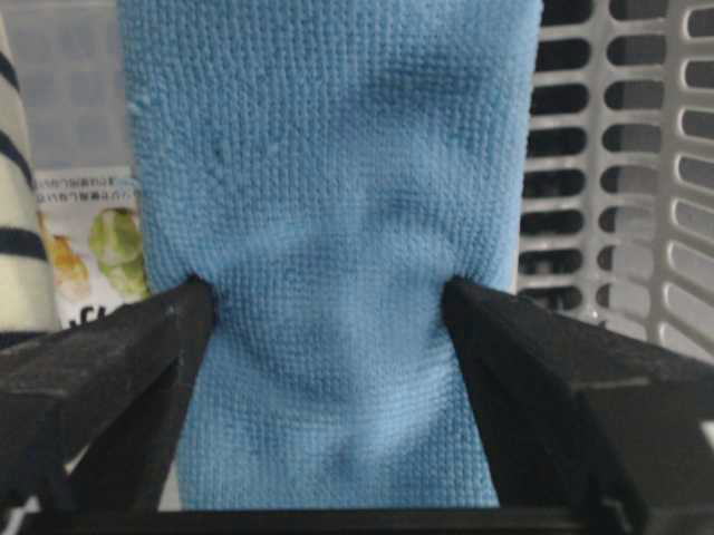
the surface at (220, 214) depth from viewpoint - 6.0 in.
the surface at (220, 214) → the surface at (279, 155) length - 0.7 in.
the surface at (414, 455) observed depth - 6.5 in.
camera depth of the surface at (160, 183) - 6.0 in.
viewer distance to the surface at (322, 275) - 6.2 in.
viewer distance to the surface at (222, 444) - 6.4 in.
